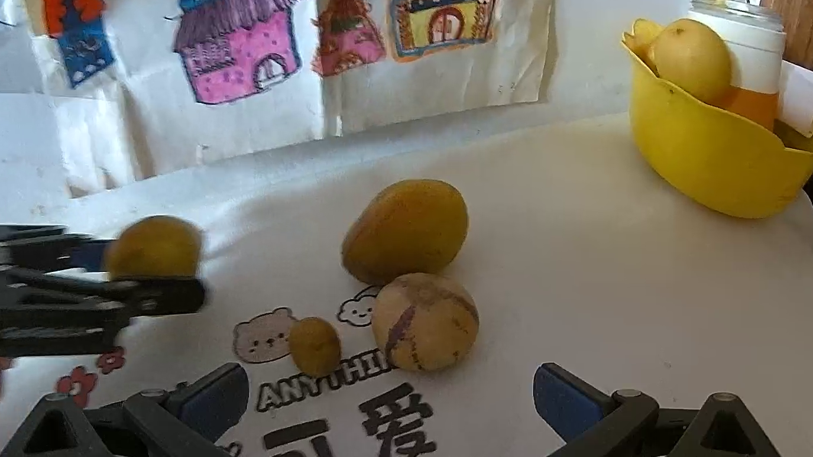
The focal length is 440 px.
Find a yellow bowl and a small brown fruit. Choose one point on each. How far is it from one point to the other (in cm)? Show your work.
Yellow bowl: at (725, 161), depth ≈ 23.2 cm
Small brown fruit: at (314, 340), depth ≈ 20.3 cm
Gap across the image ≈ 28.4 cm
Depth gap = 23.2 - 20.3 = 2.9 cm
Straight-line distance = sqrt(gap across the image^2 + depth gap^2) = sqrt(28.4^2 + 2.9^2) = 28.5 cm
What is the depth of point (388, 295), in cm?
20.3
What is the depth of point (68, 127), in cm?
22.9
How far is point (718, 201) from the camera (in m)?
0.263
